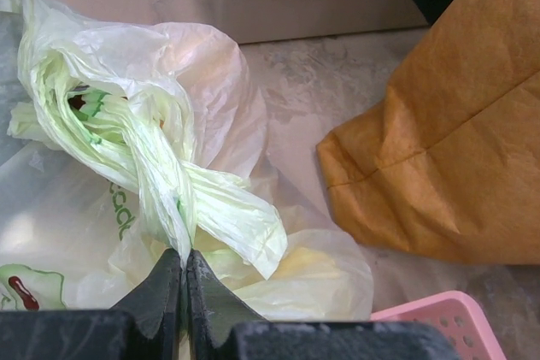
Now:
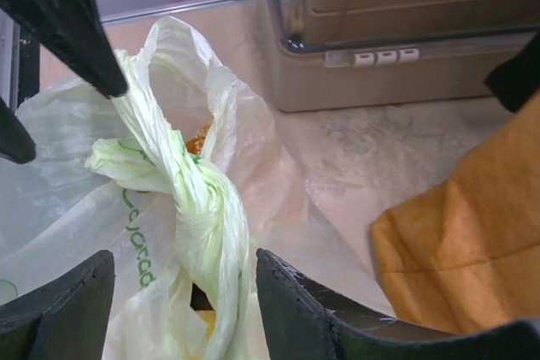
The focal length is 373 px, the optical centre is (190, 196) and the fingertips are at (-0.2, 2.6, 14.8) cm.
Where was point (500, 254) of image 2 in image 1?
[433, 142]
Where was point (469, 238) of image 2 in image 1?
[407, 134]
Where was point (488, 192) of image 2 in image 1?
[422, 86]
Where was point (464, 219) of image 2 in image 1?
[402, 118]
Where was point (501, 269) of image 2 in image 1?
[435, 155]
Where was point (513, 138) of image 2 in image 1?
[444, 30]
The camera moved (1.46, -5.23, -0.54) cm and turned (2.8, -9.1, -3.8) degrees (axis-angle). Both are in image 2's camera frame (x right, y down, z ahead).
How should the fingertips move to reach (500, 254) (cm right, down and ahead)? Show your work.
In image 1: (433, 142)
Lens distortion: small
Without the rotation = (433, 142) rotated by (-2.8, 9.1, 3.8) degrees = (529, 175)
Shift in y = 175 − 254 = -79 px
Pixels from centre = 175 − 196 = -21 px
Depth = (focal length × move down − pixels from centre × move ahead) / shift = (373 × (-5.23) − (-21) × (-0.54)) / (-79) = (-1950.79 − 11.34) / (-79) = -1962.13 / (-79) = 24.8 cm
Right of the camera ≈ 21.0 cm
Down from the camera ≈ 3.9 cm
From the fingertips = (right, down, depth) − fingertips = (21.0, 3.9, 24.8) − (-0.2, 2.6, 14.8) = (21.2, 1.3, 10.0) cm
Would closing now pinch that exact spot? no
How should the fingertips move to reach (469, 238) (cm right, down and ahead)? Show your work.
In image 1: (407, 134)
Lens distortion: small
Without the rotation = (407, 134) rotated by (-2.8, 9.1, 3.8) degrees = (497, 165)
Shift in y = 165 − 238 = -73 px
Pixels from centre = 165 − 196 = -31 px
Depth = (focal length × move down − pixels from centre × move ahead) / shift = (373 × (-5.23) − (-31) × (-0.54)) / (-73) = (-1950.79 − 16.74) / (-73) = -1967.53 / (-73) = 27.0 cm
Right of the camera ≈ 20.6 cm
Down from the camera ≈ 3.1 cm
From the fingertips = (right, down, depth) − fingertips = (20.6, 3.1, 27.0) − (-0.2, 2.6, 14.8) = (20.8, 0.5, 12.2) cm
Would closing now pinch that exact spot? no
